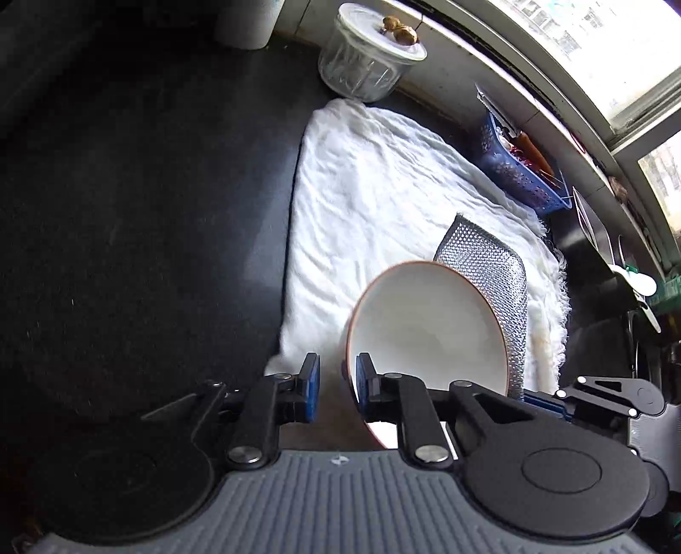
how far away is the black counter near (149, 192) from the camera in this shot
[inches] 7 inches
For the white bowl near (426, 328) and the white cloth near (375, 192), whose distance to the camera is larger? the white cloth
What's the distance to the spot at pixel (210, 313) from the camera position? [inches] 7 inches
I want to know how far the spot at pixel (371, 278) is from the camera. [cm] 23 centimetres
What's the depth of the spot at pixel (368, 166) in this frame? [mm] 263 millimetres
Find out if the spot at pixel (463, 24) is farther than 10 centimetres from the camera yep
